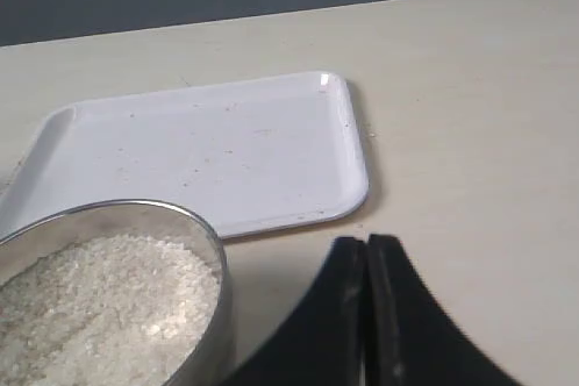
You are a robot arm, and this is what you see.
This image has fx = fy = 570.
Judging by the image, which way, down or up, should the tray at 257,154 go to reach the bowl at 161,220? Down
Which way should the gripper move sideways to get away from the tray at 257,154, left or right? Right
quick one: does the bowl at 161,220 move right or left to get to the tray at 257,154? Right
